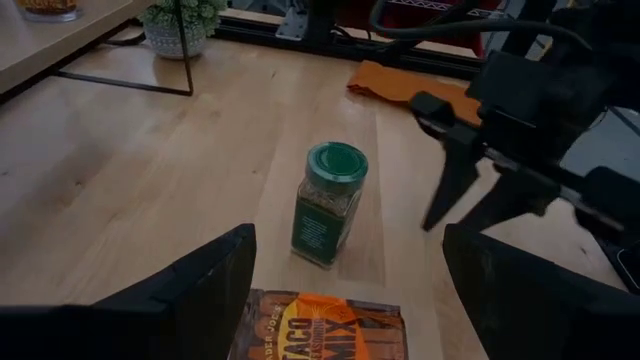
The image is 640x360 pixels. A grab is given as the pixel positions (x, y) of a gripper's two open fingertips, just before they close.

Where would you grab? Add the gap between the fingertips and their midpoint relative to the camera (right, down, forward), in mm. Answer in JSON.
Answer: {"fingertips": [[288, 178], [374, 197]], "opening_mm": 67, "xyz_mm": [7, 4, 248]}

